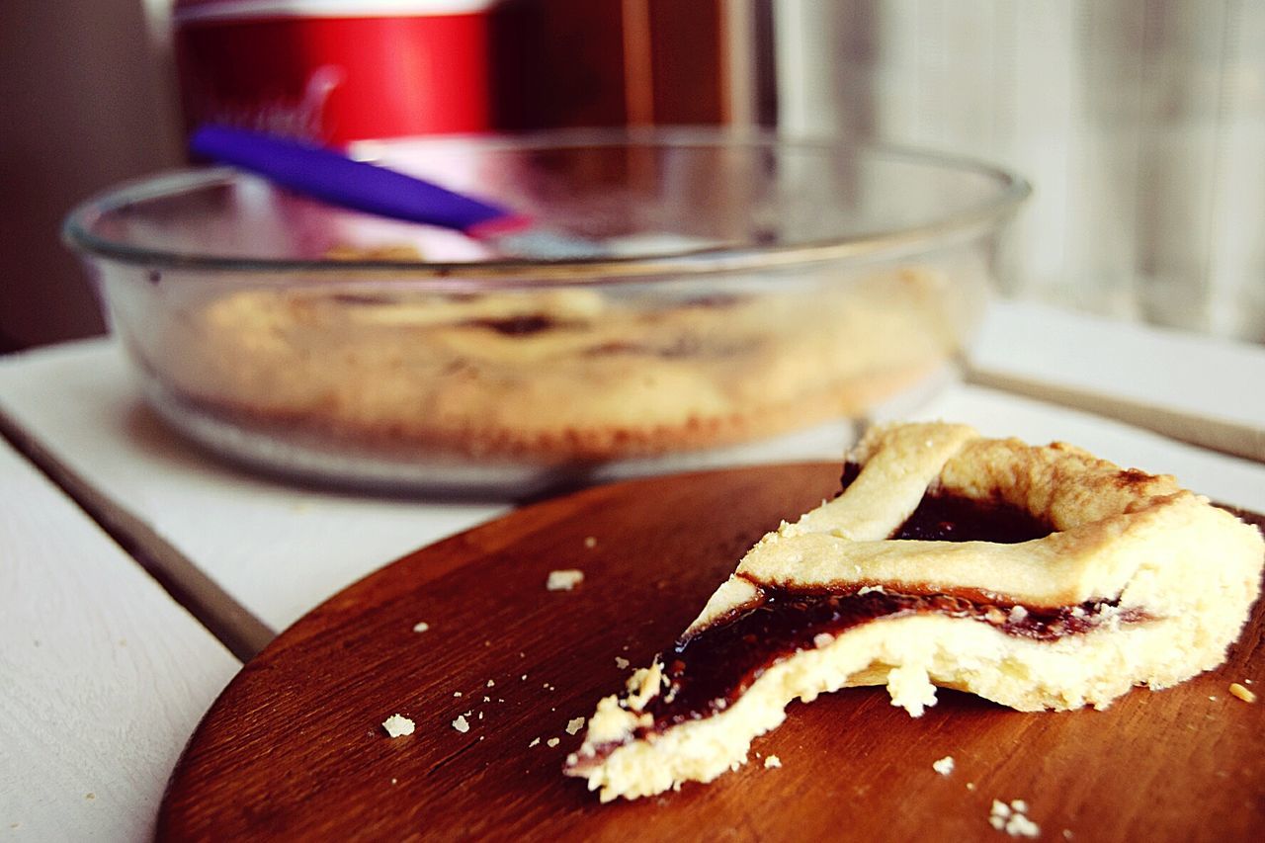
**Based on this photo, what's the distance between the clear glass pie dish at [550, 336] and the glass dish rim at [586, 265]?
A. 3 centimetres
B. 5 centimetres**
A

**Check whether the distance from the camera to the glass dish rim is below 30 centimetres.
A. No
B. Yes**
A

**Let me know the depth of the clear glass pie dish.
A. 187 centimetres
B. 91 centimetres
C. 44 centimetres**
C

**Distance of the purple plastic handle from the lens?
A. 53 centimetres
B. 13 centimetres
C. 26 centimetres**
A

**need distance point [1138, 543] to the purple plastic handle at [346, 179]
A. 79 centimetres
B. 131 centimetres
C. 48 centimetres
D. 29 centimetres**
D

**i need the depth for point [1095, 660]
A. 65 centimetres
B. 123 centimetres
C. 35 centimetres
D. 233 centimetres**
C

